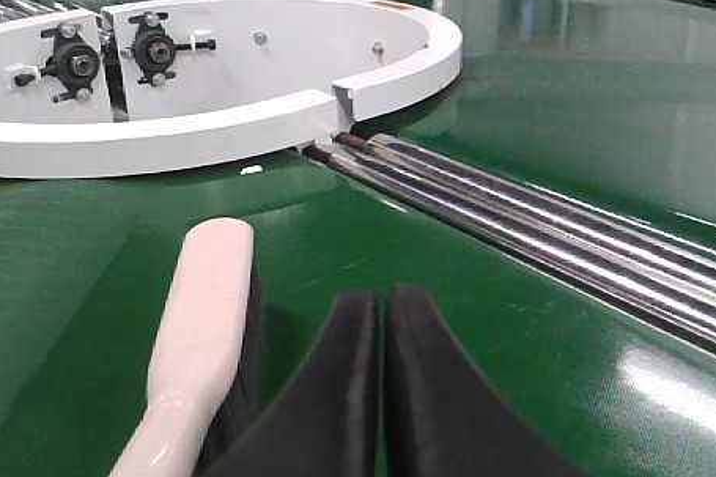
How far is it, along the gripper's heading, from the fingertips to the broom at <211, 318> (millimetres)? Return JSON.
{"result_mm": 190}
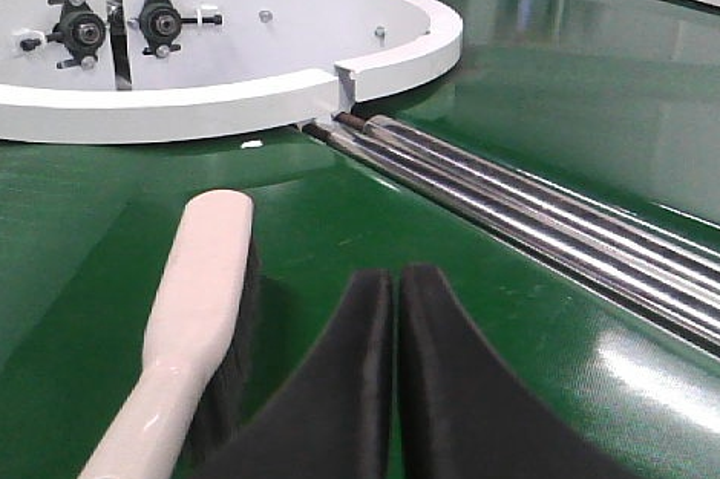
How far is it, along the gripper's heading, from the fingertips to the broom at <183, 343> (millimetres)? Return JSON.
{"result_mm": 149}
